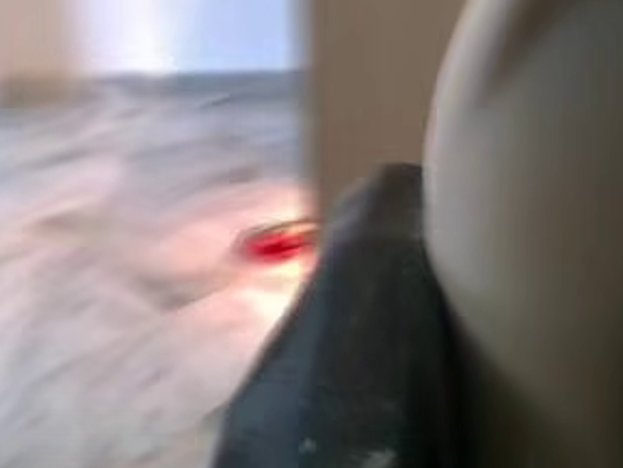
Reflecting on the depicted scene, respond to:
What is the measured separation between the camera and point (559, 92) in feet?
0.195

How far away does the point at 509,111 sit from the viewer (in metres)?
0.061

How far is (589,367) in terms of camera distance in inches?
2.57

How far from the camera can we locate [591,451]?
0.070m

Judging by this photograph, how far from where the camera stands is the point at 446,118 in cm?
6.6

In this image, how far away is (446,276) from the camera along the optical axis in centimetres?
6.9

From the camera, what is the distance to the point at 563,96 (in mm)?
60

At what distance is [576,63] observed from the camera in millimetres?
59
